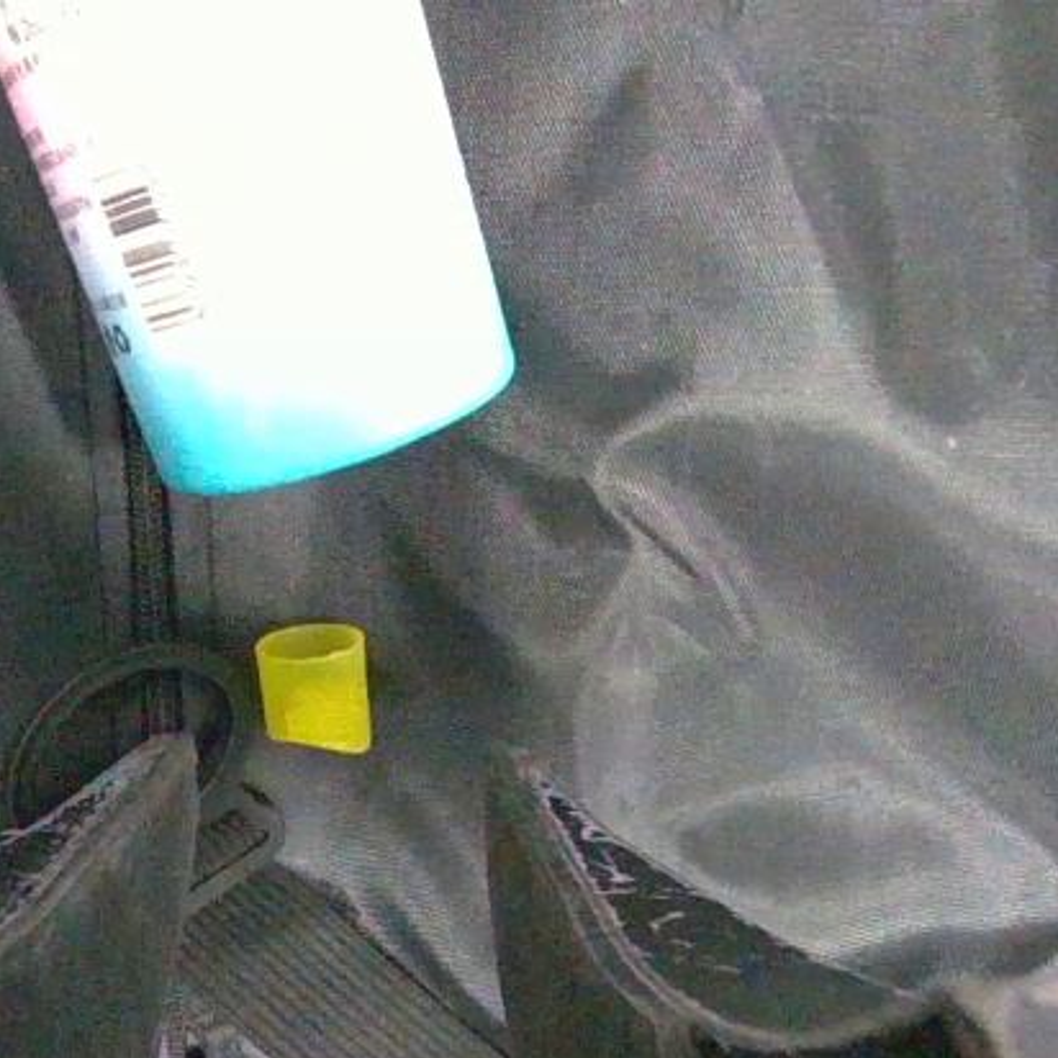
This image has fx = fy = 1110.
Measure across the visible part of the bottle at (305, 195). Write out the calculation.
Actual size ≈ 4.3 cm
Endpoints: (72, 258), (459, 155)
Apparent size = √((459 − 72)² + (258 − 155)²) = 400 px
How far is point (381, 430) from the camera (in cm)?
11.9
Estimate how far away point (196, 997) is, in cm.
16.8
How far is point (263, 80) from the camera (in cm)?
10.6
